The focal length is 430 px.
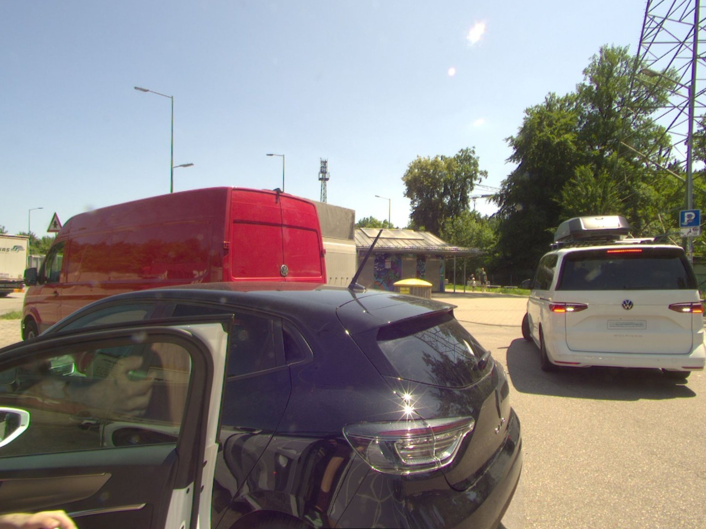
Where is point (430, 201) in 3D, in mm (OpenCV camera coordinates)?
(11690, -9095, 65018)

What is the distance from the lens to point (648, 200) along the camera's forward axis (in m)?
47.8

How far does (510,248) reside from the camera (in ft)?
174

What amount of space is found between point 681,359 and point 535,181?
50104 millimetres

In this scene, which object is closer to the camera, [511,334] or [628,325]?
[628,325]

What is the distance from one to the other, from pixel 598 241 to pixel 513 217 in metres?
46.8

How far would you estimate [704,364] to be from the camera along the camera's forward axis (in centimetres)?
528

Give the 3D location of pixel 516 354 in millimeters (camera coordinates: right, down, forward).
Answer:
(3126, 1647, 8223)

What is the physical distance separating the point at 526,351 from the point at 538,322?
4.85 ft

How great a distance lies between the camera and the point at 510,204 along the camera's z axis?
50.8 metres

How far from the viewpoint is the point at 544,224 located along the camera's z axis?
48.9 metres

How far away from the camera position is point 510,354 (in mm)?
8099

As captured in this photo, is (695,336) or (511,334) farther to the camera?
(511,334)

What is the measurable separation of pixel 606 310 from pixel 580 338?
48 centimetres

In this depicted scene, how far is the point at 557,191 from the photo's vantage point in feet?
174

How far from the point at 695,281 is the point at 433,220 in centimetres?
6062

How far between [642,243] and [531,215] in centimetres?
4479

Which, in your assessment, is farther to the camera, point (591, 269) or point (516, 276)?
point (516, 276)

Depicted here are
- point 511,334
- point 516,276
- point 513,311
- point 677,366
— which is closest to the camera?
point 677,366

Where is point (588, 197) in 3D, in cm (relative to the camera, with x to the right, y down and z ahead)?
(1703, -467, 3127)

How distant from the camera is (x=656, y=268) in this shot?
5.53m

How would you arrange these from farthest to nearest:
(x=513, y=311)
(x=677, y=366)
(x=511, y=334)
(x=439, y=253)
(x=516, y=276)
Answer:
(x=516, y=276), (x=439, y=253), (x=513, y=311), (x=511, y=334), (x=677, y=366)

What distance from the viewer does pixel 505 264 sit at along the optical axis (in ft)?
186
